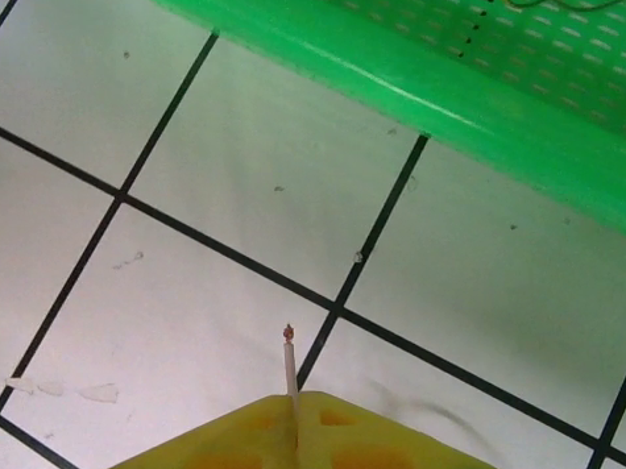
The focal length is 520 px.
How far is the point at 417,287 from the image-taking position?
0.637ft

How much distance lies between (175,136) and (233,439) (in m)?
0.16

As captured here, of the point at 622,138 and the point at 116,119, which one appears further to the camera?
the point at 116,119

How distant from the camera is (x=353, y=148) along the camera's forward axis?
207 millimetres

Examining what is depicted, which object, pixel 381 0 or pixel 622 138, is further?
pixel 381 0

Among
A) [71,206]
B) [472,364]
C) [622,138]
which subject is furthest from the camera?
[71,206]

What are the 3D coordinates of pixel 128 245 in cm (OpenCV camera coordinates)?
(-7.4, 0.5, 20.6)

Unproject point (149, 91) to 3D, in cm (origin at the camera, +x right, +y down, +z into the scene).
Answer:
(-7.0, -6.1, 21.9)

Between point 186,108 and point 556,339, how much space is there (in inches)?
6.60

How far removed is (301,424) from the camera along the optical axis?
0.253 feet

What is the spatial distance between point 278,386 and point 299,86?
0.12 metres

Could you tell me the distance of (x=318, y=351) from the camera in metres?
0.19

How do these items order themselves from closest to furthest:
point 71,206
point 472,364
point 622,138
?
1. point 622,138
2. point 472,364
3. point 71,206

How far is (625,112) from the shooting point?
0.646 feet

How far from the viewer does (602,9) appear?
0.20m

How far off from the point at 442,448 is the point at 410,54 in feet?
0.25

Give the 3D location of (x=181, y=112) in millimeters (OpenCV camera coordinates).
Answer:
(-55, -51, 216)

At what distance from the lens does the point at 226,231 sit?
0.20 meters

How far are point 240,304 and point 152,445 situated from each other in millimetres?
61

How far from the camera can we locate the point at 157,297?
0.659 ft

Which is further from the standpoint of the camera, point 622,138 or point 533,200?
point 533,200

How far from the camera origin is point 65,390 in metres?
0.20

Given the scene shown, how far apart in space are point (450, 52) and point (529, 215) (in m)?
0.07
